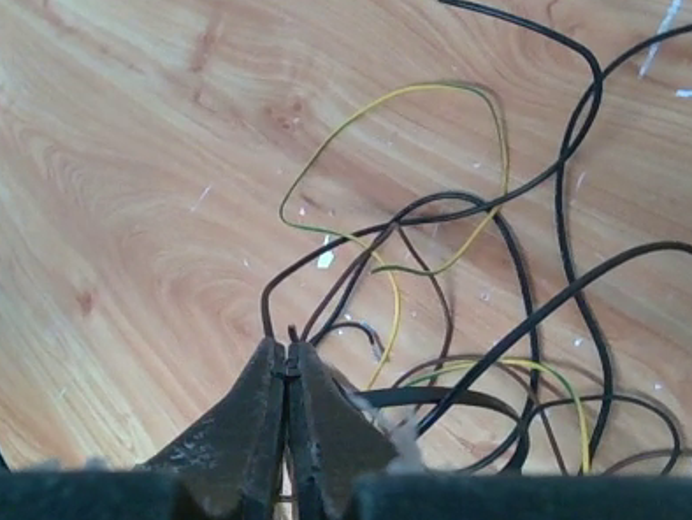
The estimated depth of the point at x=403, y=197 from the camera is thirty-one centimetres.
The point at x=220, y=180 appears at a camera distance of thirty-seven centimetres.
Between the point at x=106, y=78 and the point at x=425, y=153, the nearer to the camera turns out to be the point at x=425, y=153.
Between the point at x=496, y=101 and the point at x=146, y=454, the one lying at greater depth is the point at x=146, y=454.
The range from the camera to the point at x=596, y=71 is twenty-seven centimetres.
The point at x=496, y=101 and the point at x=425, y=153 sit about four centimetres from each other.
